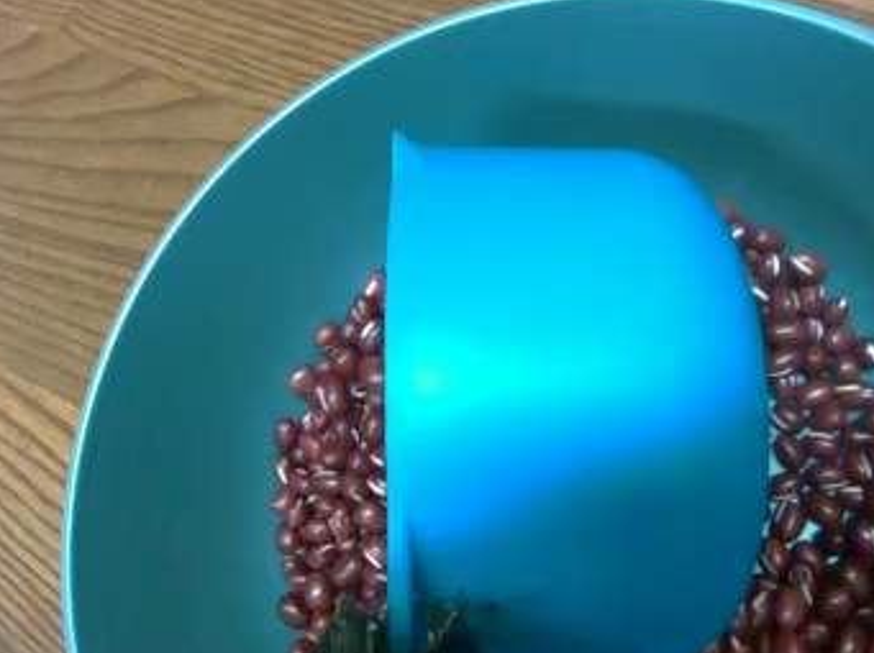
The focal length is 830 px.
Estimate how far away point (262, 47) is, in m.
0.300
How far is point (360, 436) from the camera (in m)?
0.184
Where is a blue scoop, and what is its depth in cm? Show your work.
Location: (572, 359)
Edges: (390, 475), (762, 475)
Size in pixels = 762 − 390 = 372 px
Actual size ≈ 4.5 cm
Depth = focal length × actual size / size in pixels = 830 × 4.5 / 372 = 10.0 cm
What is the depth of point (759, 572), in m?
0.158
